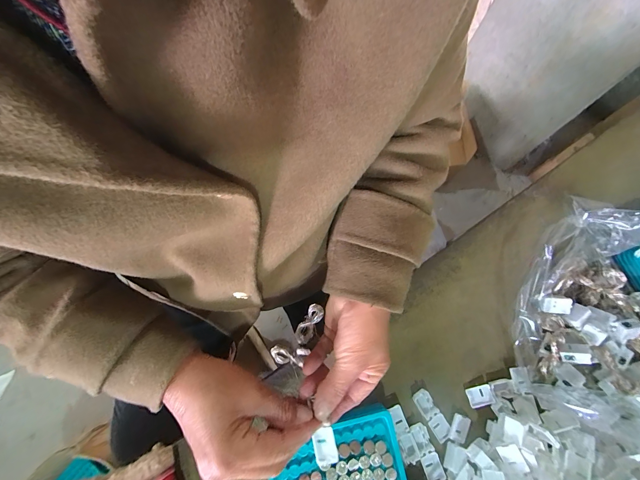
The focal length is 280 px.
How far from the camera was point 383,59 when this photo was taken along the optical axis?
0.147 meters

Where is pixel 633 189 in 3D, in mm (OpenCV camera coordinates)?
(442, -71, 393)

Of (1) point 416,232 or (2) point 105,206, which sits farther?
(1) point 416,232

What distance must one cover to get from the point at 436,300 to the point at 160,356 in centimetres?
30.4

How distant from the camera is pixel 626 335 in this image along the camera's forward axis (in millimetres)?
311

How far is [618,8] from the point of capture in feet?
2.149

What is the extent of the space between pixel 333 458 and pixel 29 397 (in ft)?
4.055

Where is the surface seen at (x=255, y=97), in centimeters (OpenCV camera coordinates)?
(-3.2, -7.1, 13.9)

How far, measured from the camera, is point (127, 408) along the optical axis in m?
0.365

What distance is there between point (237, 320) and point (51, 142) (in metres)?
0.370

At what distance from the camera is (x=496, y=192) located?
118.0cm

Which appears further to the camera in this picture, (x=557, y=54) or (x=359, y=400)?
(x=557, y=54)

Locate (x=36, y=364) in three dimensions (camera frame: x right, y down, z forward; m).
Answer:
(-0.214, 0.094, 0.211)

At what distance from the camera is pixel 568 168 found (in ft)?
1.349

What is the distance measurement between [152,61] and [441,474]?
41.2 cm

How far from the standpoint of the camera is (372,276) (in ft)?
0.803

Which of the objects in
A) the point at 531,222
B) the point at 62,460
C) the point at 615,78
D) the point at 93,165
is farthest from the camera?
the point at 615,78

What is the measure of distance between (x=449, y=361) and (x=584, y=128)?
152.3 cm

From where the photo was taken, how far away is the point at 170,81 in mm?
117

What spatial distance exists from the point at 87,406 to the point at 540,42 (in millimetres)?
1795

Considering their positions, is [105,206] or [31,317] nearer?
[105,206]

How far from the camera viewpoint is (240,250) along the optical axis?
0.718 ft

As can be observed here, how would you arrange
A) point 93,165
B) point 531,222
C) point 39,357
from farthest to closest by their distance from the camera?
point 531,222
point 39,357
point 93,165
